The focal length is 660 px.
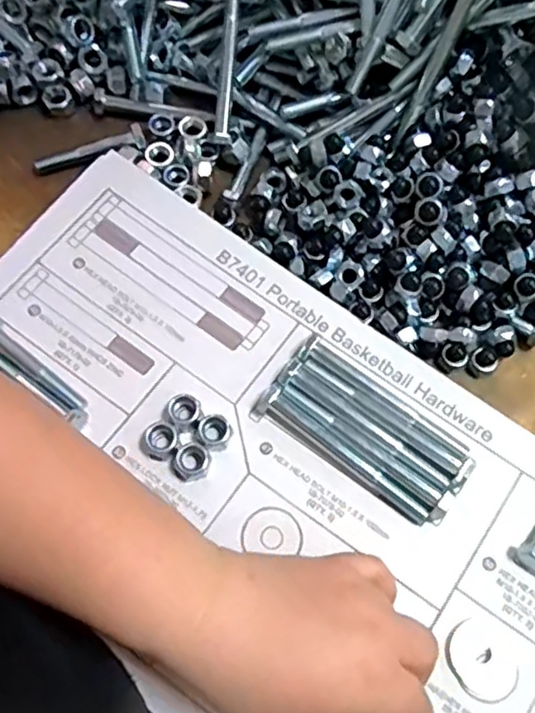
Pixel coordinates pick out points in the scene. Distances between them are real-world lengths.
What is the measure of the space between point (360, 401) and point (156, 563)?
151 millimetres

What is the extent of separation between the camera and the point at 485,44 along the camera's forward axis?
1.301 feet

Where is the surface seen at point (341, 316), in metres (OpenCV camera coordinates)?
(0.043, -0.024, 0.381)

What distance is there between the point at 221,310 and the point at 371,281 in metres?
0.093

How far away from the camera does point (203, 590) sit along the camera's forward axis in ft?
0.800

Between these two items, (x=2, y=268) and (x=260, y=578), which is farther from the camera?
(x=2, y=268)

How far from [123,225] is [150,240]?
19 mm

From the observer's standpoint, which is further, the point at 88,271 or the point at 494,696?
the point at 88,271

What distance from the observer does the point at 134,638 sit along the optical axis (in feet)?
0.781

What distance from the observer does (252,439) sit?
1.151 feet

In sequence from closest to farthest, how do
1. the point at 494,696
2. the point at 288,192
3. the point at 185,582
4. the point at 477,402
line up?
the point at 185,582 < the point at 494,696 < the point at 477,402 < the point at 288,192

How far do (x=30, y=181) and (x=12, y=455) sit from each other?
24.5cm

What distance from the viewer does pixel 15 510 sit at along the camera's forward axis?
235mm

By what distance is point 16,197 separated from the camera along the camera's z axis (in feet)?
1.379

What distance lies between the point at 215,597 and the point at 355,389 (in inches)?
5.75

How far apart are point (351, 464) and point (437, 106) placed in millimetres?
226

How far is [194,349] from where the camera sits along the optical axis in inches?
14.58

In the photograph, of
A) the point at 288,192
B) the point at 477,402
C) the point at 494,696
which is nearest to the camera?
the point at 494,696

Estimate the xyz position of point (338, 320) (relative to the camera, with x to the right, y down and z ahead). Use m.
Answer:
(0.041, -0.021, 0.379)

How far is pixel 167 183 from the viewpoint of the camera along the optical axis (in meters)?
0.417

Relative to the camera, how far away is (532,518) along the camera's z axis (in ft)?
1.102

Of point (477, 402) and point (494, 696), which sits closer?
point (494, 696)

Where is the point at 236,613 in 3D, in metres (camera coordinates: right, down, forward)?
(-0.012, 0.096, 0.243)
